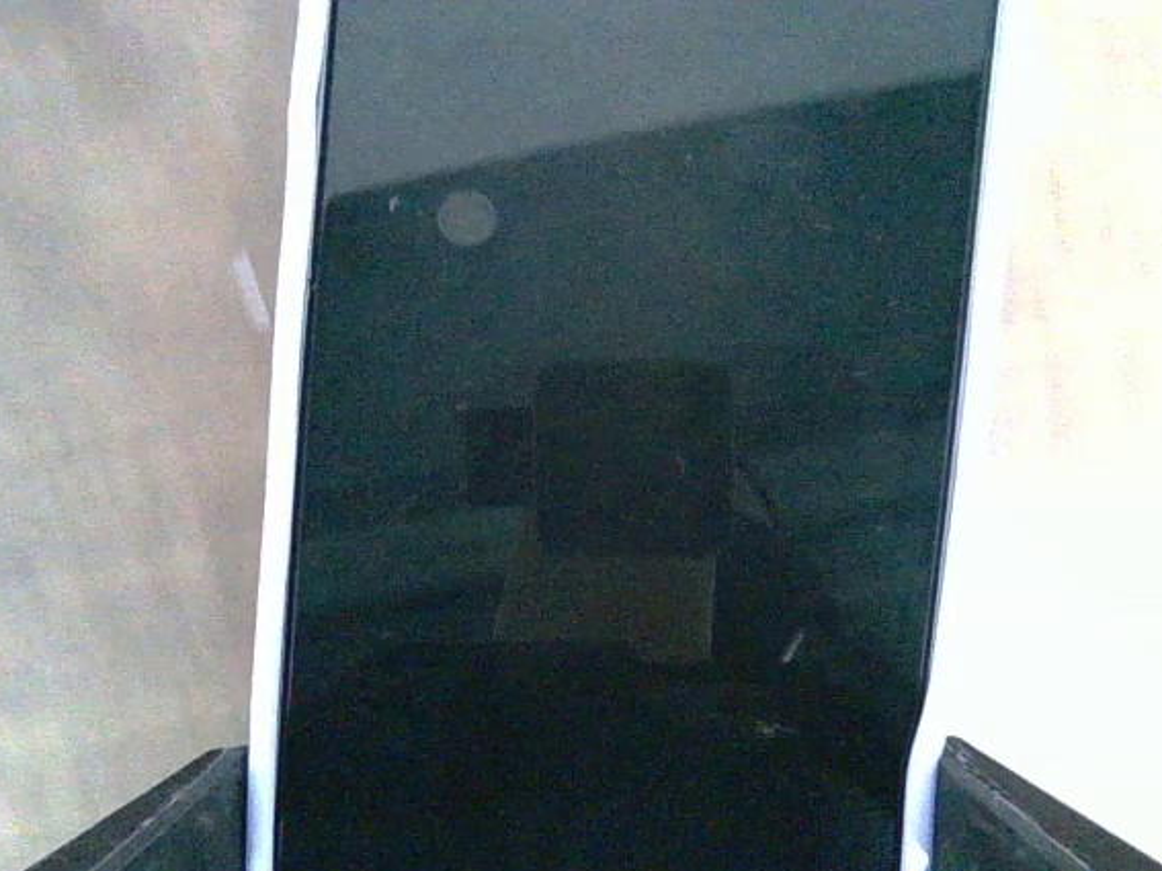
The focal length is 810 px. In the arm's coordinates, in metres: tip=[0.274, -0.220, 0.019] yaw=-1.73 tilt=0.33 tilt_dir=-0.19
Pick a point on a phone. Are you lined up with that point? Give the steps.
Phone: pixel (617, 363)
Spot straight below the gripper: (583, 791)
Gap right in the picture ~ 0.005 m
Gap up in the picture ~ 0.050 m
Picture right, in the arm's axes = (cos(yaw), sin(yaw)) = (cos(-1.73), sin(-1.73)) = (-0.159, -0.987)
Picture up, in the arm's axes = (-sin(yaw), cos(yaw)) = (0.987, -0.159)
Move = gap right * picture right + gap up * picture up = 0.005 * (-0.159, -0.987) + 0.050 * (0.987, -0.159) = (0.049, -0.013) m
Target = tip + move = (0.274, -0.220) + (0.049, -0.013) = (0.323, -0.233) m
Length of the move = sqrt(0.049**2 + (-0.013)**2) = 0.051 m
Lined up (within 0.02 m)? 0.051 >= 0.02, so no
